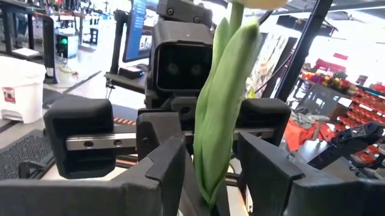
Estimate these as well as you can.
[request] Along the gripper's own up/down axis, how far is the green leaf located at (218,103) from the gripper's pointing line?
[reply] Relative to where the jaws point in the wrist view, the green leaf located at (218,103) is 3.0 cm up.
